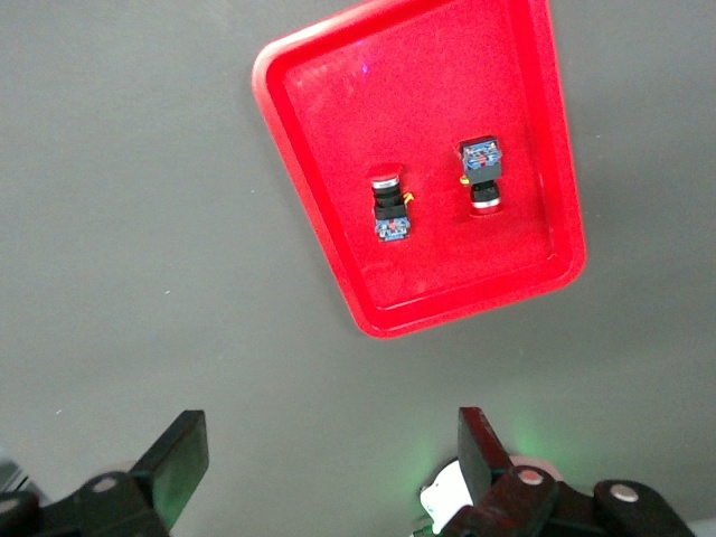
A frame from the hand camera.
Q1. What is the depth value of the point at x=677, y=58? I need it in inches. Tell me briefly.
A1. Relative to the camera, the point at x=677, y=58 sits at a depth of 15.9 inches.

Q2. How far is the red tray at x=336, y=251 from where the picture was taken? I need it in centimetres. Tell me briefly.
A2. The red tray at x=336, y=251 appears at a camera distance of 46.5 centimetres.

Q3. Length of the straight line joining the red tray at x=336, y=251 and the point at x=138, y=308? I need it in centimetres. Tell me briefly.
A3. The red tray at x=336, y=251 and the point at x=138, y=308 sit about 26.4 centimetres from each other.

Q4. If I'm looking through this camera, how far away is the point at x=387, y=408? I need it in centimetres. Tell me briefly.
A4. The distance from the camera to the point at x=387, y=408 is 59.7 centimetres.

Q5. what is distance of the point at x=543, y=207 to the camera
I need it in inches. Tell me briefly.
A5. The estimated depth of the point at x=543, y=207 from the camera is 18.4 inches.

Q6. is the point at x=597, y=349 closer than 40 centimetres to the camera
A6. Nope

